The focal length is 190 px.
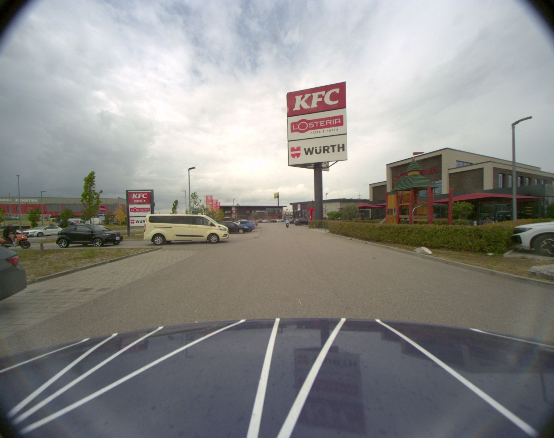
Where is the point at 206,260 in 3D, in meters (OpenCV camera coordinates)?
(-3.04, 1.66, 8.23)

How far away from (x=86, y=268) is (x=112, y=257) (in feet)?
5.29

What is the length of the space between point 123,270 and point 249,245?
268 inches

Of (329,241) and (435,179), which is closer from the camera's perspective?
(329,241)

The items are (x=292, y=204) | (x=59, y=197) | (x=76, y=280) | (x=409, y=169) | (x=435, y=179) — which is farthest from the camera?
(x=59, y=197)

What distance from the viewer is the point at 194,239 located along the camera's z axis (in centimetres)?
1270

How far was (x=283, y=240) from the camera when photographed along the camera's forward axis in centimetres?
1503

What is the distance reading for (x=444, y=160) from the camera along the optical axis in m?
23.6

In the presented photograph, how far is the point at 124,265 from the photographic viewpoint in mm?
7648

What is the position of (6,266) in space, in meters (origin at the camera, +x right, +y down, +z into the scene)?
(-4.83, 0.80, 3.46)

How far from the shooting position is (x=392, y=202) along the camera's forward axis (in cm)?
1371

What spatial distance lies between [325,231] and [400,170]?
17.6 meters

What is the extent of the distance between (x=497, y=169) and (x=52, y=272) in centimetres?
3500

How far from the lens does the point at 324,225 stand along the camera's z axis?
2615 centimetres

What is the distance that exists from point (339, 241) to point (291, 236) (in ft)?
18.9

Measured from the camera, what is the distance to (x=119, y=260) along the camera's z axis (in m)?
8.57

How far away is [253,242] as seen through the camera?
46.5 ft

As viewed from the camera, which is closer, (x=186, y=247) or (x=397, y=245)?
(x=397, y=245)

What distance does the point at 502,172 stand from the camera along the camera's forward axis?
21.3 meters

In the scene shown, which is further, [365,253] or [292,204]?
[292,204]

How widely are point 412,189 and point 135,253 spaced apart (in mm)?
16100

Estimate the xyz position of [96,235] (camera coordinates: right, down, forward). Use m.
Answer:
(-11.12, 0.86, 11.91)

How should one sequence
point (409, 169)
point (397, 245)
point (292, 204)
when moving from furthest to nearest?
1. point (292, 204)
2. point (409, 169)
3. point (397, 245)
